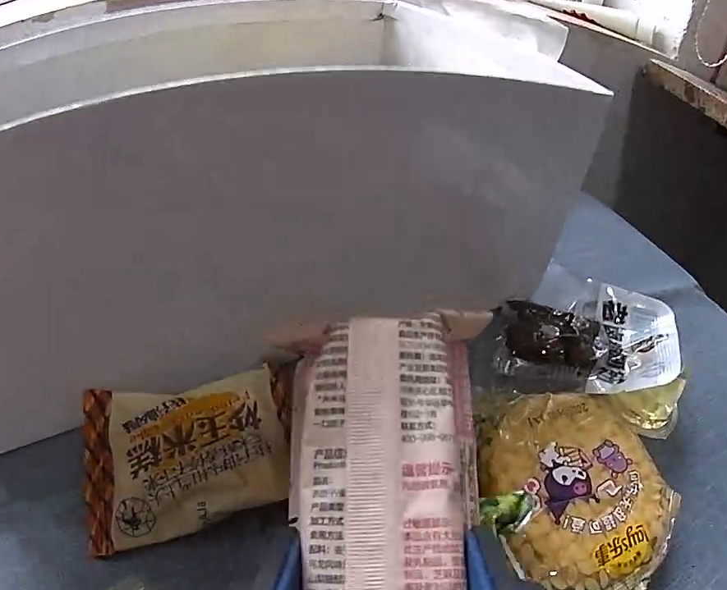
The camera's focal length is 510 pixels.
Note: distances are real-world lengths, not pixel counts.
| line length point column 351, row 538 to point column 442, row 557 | 2.1 centimeters |
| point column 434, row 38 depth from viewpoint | 29.0 centimeters |
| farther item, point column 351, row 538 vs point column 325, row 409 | point column 325, row 409 |
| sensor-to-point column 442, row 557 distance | 10.1 centimeters |
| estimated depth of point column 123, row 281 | 14.5 centimeters |
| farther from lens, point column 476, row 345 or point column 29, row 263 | point column 476, row 345 |
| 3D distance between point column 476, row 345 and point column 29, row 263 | 18.5 centimeters |
